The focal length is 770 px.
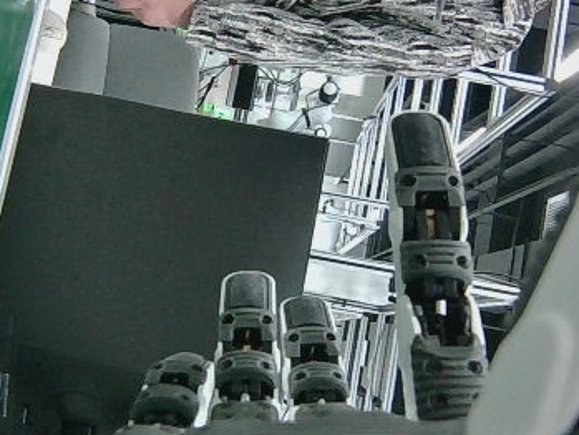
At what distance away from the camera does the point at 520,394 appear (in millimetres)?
80

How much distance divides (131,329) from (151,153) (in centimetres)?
14.8

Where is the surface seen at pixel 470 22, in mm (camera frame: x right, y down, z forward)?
(295, -318, 1268)

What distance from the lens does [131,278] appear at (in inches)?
24.79

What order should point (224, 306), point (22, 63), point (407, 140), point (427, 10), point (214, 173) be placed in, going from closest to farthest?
point (407, 140)
point (224, 306)
point (22, 63)
point (214, 173)
point (427, 10)

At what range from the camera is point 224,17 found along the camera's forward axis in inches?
46.86

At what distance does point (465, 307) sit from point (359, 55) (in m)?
1.118

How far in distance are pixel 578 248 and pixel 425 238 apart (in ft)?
0.361

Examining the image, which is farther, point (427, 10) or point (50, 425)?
point (427, 10)

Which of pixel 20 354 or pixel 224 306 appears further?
pixel 20 354

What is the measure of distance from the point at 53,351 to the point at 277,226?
21.5 centimetres

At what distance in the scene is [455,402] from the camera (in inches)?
6.91

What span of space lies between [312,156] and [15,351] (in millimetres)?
297

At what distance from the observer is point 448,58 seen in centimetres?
129.6

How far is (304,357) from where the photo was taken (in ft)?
0.793

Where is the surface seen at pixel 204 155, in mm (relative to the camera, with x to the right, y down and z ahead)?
(-68, -50, 615)

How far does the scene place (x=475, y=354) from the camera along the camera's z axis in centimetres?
18.5

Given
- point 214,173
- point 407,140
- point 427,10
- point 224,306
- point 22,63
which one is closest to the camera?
point 407,140

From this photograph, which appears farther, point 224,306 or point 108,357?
point 108,357

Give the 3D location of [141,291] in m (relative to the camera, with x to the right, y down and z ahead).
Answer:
(-0.122, 0.061, 0.632)

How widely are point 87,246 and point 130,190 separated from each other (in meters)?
0.059

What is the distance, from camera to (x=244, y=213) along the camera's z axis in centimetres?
62.6

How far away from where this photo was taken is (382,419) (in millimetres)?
108
